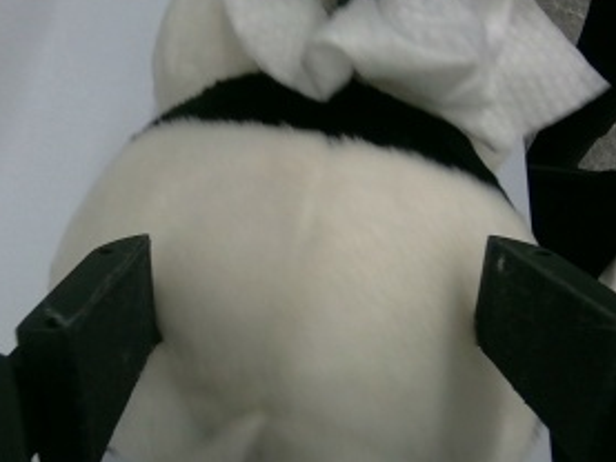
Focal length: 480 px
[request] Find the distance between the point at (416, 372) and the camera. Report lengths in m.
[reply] 0.099
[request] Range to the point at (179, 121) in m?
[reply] 0.137
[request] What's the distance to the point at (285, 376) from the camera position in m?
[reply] 0.106
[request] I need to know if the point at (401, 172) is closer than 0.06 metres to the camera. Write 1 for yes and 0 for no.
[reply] 0
